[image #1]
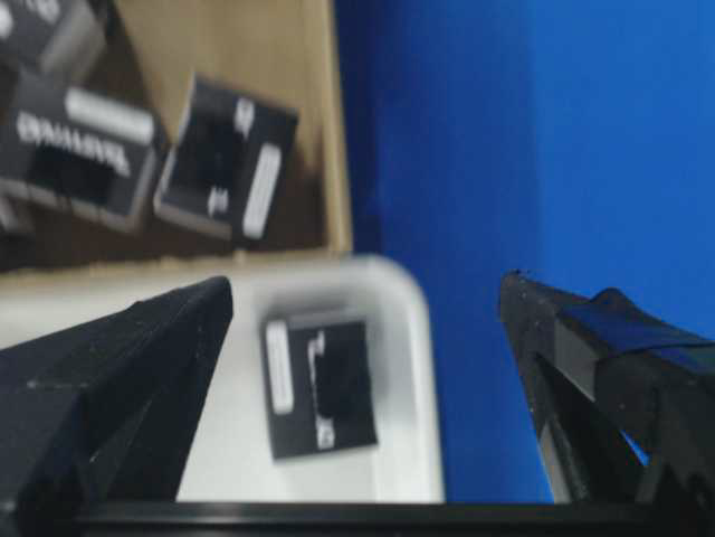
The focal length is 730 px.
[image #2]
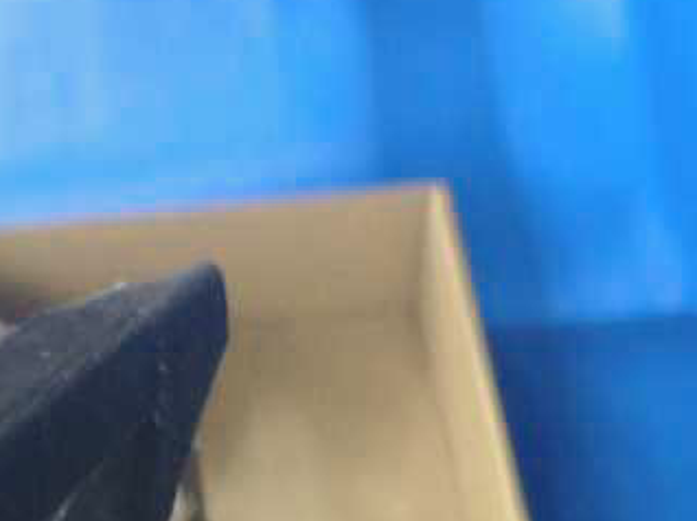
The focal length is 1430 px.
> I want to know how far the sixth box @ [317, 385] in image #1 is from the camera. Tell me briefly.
32.5 cm, roughly.
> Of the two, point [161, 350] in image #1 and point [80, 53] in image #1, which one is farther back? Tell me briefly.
I'd go with point [80, 53] in image #1.
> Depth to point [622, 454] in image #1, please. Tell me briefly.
It's roughly 12.1 cm from the lens.
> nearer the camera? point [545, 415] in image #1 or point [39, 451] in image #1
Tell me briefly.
Should be point [39, 451] in image #1.
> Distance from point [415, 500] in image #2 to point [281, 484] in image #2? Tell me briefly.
About 4.6 cm.
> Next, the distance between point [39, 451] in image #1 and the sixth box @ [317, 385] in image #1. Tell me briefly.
I'd say 24.9 cm.
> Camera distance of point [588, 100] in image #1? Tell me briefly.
Roughly 40.0 cm from the viewpoint.
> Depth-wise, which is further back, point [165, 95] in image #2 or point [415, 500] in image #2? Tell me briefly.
My answer is point [165, 95] in image #2.
